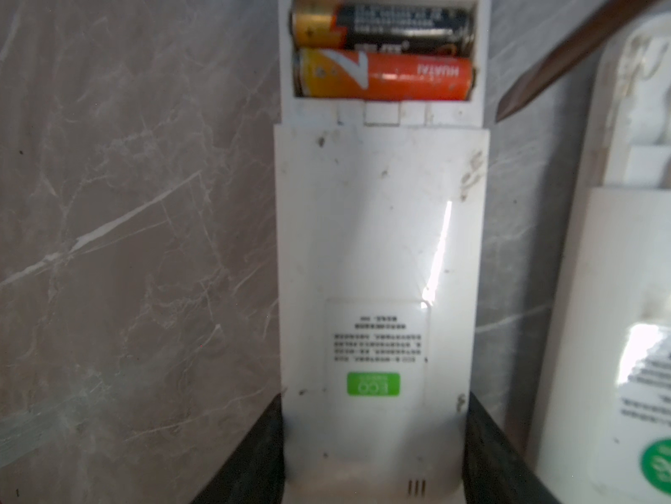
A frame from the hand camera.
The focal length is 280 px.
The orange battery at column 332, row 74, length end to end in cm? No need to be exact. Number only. 5
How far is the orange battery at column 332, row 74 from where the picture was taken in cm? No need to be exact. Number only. 7
